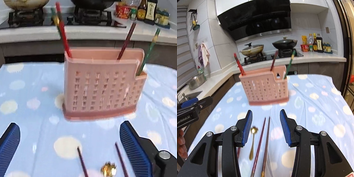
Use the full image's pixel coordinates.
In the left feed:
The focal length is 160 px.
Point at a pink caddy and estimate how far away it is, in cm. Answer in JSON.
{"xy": [100, 84], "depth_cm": 30.6}
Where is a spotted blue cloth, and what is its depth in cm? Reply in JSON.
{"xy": [21, 114], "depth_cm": 35.7}
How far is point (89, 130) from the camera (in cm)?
32.8
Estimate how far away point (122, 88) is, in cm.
32.2
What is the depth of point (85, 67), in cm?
28.4
